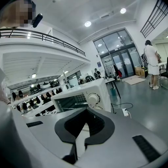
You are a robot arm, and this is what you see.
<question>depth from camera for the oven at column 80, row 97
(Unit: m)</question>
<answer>About 0.55m</answer>
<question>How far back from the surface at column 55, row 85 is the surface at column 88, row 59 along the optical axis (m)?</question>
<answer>About 2.40m</answer>
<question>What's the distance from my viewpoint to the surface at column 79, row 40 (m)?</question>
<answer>About 3.84m</answer>
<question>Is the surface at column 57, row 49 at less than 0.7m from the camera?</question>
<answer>No</answer>
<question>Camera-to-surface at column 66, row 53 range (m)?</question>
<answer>About 2.09m</answer>
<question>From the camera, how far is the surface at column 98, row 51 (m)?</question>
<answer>About 3.89m</answer>
